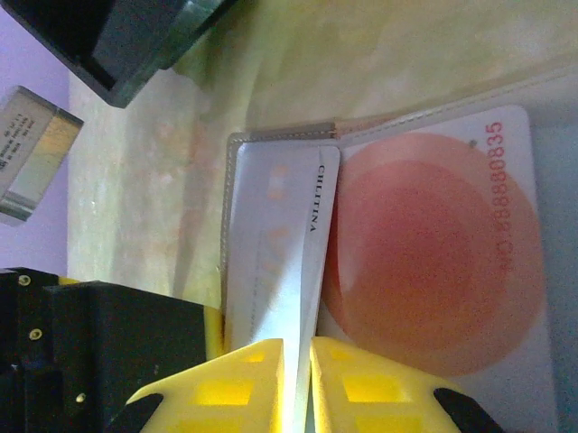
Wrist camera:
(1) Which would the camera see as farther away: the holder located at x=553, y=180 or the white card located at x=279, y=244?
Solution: Of the holder located at x=553, y=180 and the white card located at x=279, y=244, the more distant from the viewpoint is the white card.
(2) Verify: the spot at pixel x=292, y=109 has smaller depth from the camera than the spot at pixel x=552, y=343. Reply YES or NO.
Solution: NO.
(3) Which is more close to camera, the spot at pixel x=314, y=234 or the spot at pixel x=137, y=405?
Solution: Looking at the spot at pixel x=314, y=234 and the spot at pixel x=137, y=405, what sits nearer the lens is the spot at pixel x=137, y=405.
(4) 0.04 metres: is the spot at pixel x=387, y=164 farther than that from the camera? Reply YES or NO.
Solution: YES.
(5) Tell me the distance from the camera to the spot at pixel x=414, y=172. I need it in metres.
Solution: In camera coordinates, the spot at pixel x=414, y=172 has a depth of 0.086 metres.
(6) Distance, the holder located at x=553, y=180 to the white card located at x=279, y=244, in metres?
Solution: The Euclidean distance from the holder located at x=553, y=180 to the white card located at x=279, y=244 measures 0.076 metres.
